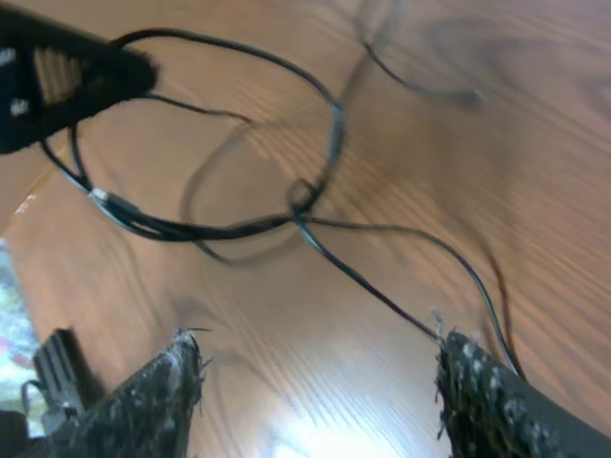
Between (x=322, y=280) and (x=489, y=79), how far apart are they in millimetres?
283

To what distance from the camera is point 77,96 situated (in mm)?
193

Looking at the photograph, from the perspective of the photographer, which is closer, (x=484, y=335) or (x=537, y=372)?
(x=537, y=372)

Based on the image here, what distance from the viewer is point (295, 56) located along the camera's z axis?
60.3 cm

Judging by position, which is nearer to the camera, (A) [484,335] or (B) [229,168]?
(A) [484,335]

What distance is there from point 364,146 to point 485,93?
0.14 m

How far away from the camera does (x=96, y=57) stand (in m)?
0.19

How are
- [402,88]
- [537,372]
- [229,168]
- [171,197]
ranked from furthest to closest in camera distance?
[171,197], [229,168], [402,88], [537,372]

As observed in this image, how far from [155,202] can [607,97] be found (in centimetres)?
57.6

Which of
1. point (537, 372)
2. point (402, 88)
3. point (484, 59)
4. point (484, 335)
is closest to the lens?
point (537, 372)

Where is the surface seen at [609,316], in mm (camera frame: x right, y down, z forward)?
(238, 68, 320)

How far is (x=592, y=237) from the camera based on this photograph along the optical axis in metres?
0.34

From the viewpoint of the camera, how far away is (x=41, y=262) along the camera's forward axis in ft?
2.38

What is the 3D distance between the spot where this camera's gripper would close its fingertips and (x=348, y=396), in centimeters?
32.6

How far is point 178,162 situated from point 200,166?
0.05m

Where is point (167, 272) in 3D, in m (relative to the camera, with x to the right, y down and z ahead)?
(-0.189, 0.060, 0.567)

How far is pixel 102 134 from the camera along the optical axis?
784 millimetres

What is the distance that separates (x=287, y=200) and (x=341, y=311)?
160 mm

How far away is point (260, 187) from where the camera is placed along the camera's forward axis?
54.3 centimetres

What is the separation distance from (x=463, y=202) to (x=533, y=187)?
63 mm

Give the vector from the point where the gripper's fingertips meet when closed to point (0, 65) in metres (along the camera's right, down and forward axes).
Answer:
(-0.127, -0.102, 0.075)

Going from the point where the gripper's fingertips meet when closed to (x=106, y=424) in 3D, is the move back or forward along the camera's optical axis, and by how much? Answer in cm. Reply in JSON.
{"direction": "back", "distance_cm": 3.5}

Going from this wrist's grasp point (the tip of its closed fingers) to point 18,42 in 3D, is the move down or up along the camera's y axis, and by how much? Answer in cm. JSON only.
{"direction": "up", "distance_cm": 11.3}

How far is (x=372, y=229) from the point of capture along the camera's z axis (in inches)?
17.48

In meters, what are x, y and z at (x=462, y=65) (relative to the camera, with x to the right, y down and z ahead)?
(0.178, -0.185, 0.464)

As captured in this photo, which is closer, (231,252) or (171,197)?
(231,252)

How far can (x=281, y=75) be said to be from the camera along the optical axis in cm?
60.2
